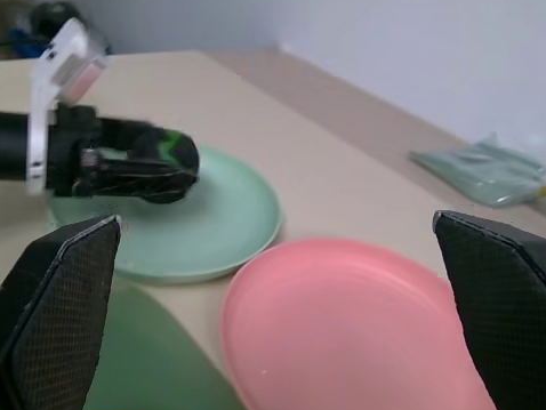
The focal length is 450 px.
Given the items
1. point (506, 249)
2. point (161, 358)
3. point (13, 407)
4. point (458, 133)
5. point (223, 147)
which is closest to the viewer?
point (13, 407)

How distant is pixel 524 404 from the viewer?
7.5 centimetres

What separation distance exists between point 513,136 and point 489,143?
0.03m

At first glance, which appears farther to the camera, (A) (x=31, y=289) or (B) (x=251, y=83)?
(B) (x=251, y=83)

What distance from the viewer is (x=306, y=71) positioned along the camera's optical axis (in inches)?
32.17

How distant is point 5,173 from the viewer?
0.28 m

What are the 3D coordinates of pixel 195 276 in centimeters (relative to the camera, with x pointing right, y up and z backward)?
(-5.6, -5.2, -32.0)

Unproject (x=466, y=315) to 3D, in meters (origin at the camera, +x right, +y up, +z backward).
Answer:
(0.038, -0.022, -0.091)

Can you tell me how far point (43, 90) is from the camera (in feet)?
1.01

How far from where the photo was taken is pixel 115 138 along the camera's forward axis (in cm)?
31.7

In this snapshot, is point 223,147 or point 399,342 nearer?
point 399,342

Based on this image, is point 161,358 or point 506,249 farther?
point 161,358

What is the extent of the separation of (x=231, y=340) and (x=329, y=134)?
380mm

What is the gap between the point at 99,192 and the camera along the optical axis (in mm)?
309

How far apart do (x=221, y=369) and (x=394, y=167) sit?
0.37m

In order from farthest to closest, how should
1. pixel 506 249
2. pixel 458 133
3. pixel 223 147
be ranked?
1. pixel 458 133
2. pixel 223 147
3. pixel 506 249

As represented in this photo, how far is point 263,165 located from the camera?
496mm

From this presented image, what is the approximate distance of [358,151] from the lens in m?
0.58

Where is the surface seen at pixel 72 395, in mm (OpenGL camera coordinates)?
(-33, -31, -71)

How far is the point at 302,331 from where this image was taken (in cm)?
31.2

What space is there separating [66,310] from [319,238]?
0.31 m

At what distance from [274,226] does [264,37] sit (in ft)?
1.92

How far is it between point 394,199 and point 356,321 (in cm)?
20.0
